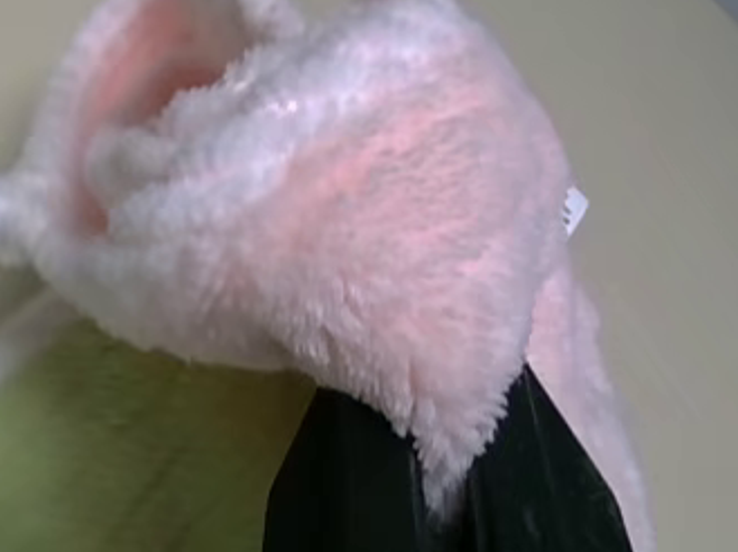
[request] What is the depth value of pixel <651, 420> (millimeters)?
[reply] Approximately 410 mm.
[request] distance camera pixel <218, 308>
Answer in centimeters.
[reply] The depth is 9.4 cm.
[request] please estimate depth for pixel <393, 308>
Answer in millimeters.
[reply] Its depth is about 91 mm.
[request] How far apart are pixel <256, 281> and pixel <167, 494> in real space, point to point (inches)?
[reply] Close to 4.2 in.
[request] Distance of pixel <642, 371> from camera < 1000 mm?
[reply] yes
